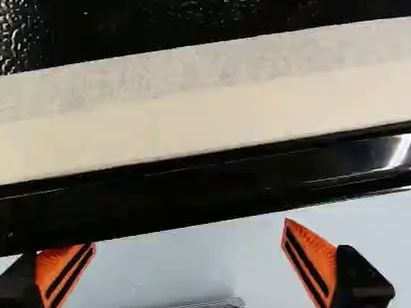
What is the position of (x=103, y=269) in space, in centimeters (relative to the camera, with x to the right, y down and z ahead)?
(-39.4, 45.1, 87.3)

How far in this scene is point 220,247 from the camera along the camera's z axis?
91.4 cm

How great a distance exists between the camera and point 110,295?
2.835 feet

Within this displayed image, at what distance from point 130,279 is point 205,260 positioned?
29.9cm

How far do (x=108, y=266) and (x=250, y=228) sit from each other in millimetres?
571

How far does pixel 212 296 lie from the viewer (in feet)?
2.954

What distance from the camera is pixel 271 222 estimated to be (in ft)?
3.077

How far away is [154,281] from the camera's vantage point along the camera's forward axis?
882 millimetres

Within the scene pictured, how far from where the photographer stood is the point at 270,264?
92.8cm

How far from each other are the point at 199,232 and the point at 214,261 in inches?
5.03

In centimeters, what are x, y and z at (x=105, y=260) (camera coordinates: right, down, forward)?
(-39.1, 41.7, 87.9)

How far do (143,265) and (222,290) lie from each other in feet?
1.066

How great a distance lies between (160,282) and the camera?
884 mm

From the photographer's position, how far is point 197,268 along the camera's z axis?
901 mm

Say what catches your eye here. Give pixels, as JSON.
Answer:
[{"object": "pale strip", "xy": [197, 98]}]
